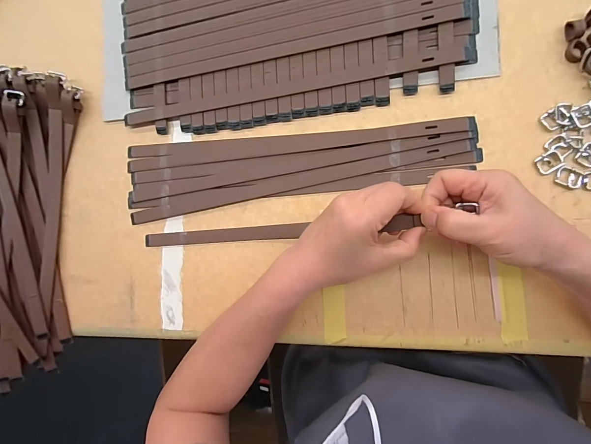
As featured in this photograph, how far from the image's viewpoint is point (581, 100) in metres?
0.314

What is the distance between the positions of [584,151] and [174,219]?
0.449 m

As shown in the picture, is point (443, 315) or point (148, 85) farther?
point (148, 85)

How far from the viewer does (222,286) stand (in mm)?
377

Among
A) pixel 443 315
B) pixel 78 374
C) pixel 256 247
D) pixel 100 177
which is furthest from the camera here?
pixel 78 374

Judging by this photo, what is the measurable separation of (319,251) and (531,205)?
0.570ft

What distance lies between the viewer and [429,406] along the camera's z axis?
26.4cm

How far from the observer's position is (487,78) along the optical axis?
0.335 meters

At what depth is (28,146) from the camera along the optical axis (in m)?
0.413

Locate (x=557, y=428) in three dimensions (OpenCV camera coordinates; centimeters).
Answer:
(19.4, 15.3, 23.4)

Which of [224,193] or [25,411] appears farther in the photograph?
[25,411]

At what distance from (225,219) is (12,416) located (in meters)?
1.692

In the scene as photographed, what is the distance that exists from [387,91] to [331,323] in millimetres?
262

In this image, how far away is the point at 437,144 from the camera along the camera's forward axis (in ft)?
1.096

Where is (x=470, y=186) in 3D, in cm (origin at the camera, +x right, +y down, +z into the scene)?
(15.0, -3.0, 26.9)

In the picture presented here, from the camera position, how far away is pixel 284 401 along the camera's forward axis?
51.3 centimetres

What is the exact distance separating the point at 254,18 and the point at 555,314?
452mm

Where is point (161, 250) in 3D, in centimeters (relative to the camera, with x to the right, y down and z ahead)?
(-16.6, 3.6, 39.2)

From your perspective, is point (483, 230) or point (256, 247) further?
point (256, 247)

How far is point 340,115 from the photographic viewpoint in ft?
1.188

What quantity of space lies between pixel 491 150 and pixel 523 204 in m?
0.103

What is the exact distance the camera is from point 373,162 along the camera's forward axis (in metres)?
0.347

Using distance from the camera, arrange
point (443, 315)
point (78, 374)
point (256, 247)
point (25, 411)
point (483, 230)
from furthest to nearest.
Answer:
1. point (78, 374)
2. point (25, 411)
3. point (256, 247)
4. point (443, 315)
5. point (483, 230)
